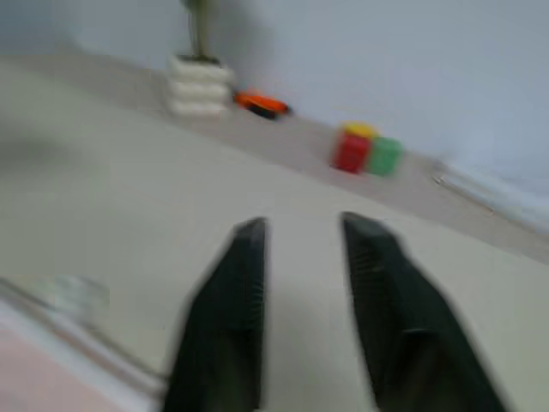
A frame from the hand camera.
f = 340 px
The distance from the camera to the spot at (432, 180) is 47 cm.
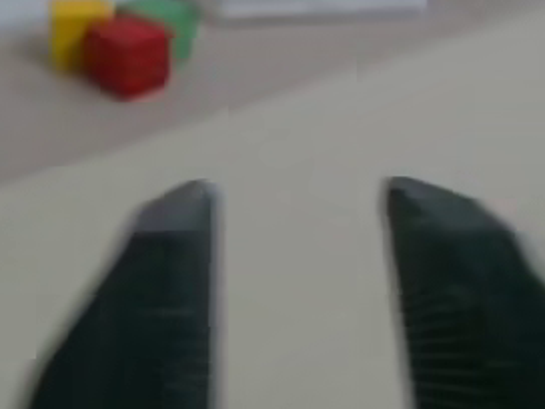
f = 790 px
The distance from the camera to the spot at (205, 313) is 8 cm.
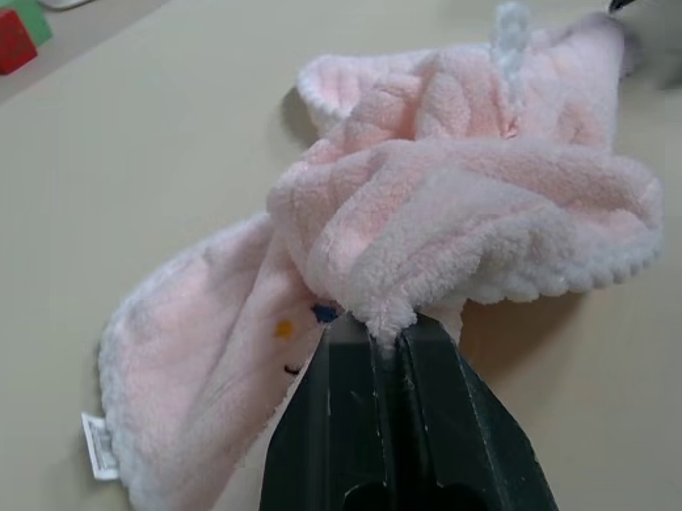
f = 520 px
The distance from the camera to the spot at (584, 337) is 16 cm.
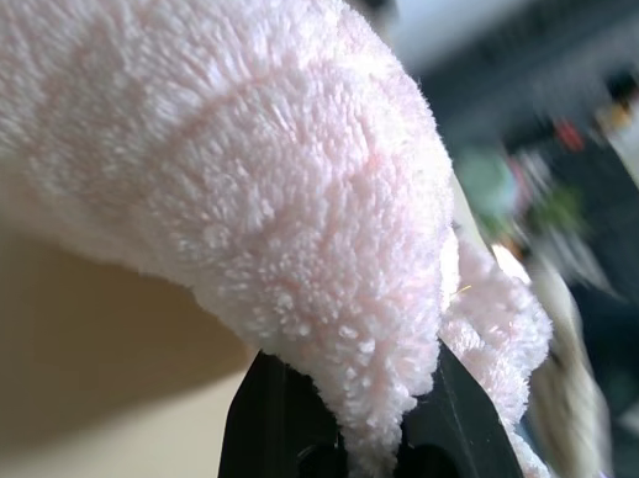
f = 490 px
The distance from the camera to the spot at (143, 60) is 6 cm.
